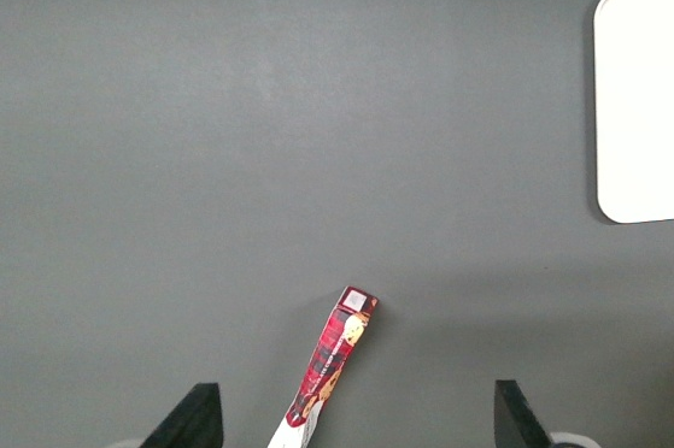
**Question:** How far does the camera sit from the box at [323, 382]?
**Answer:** The distance between the camera and the box at [323, 382] comes out to 53.3 centimetres.

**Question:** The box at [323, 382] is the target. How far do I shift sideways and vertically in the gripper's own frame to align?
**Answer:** To line the gripper up with the box at [323, 382] in its own frame, it should move 6.1 centimetres left and 17.6 centimetres down.

